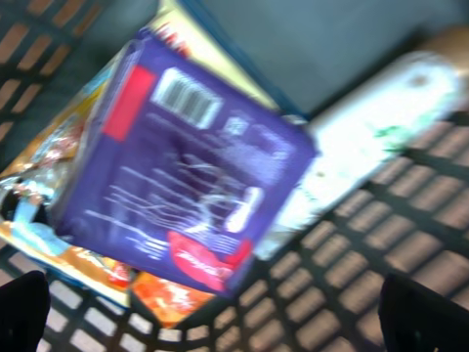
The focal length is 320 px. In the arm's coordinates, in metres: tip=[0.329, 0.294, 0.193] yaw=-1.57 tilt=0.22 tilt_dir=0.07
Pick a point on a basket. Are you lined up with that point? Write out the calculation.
Basket: at (424, 225)
Where the gripper would land: (210, 198)
Offset right in the picture ≈ 0.128 m
Offset up in the picture ≈ -0.015 m
Picture right, in the arm's axes = (cos(yaw), sin(yaw)) = (cos(-1.57), sin(-1.57)) = (0.001, -1.000)
Picture up, in the arm's axes = (-sin(yaw), cos(yaw)) = (1.000, 0.001)
Move = offset right × picture right + offset up × picture up = 0.128 × (0.001, -1.000) + (-0.015) × (1.000, 0.001) = (-0.015, -0.128) m
Goal = tip + move = (0.329, 0.294) + (-0.015, -0.128) = (0.314, 0.166) m
Length of the move = √((-0.015)² + (-0.128)²) = 0.129 m
Lined up (within 0.02 m)? 0.129 ≥ 0.02, so no
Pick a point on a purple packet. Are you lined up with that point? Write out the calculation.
Purple packet: at (195, 160)
Where the gripper would land: (210, 198)
Offset right in the picture ≈ -0.008 m
Offset up in the picture ≈ 0.022 m
Picture right, in the arm's axes = (cos(yaw), sin(yaw)) = (cos(-1.57), sin(-1.57)) = (0.001, -1.000)
Picture up, in the arm's axes = (-sin(yaw), cos(yaw)) = (1.000, 0.001)
Move = offset right × picture right + offset up × picture up = -0.008 × (0.001, -1.000) + 0.022 × (1.000, 0.001) = (0.022, 0.008) m
Goal = tip + move = (0.329, 0.294) + (0.022, 0.008) = (0.351, 0.302) m
Length of the move = √(0.022² + 0.008²) = 0.023 m
Lined up (within 0.02 m)? 0.023 ≥ 0.02, so no
